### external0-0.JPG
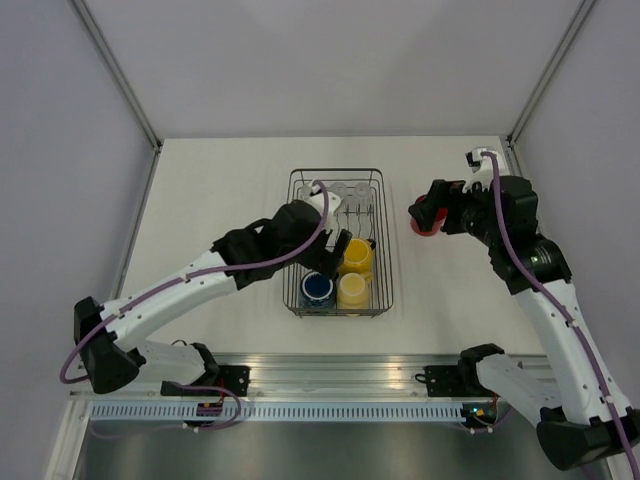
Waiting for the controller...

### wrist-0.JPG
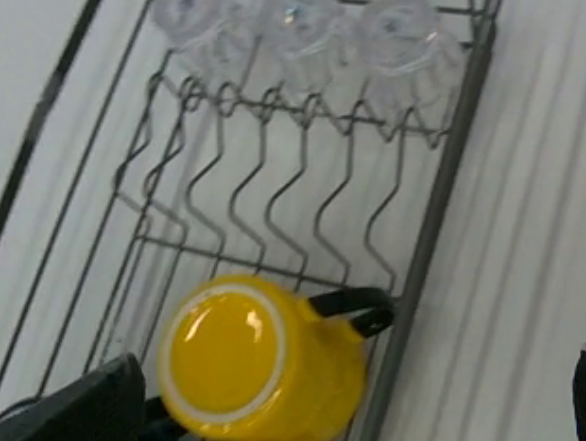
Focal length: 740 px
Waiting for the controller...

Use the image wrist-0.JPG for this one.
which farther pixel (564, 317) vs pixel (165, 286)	Pixel (165, 286).
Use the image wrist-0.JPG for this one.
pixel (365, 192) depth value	48.3 centimetres.
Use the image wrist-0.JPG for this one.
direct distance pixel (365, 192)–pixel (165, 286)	15.5 centimetres.
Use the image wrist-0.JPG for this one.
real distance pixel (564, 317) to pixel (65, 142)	40.3 centimetres.
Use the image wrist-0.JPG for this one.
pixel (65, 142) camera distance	60.5 centimetres.
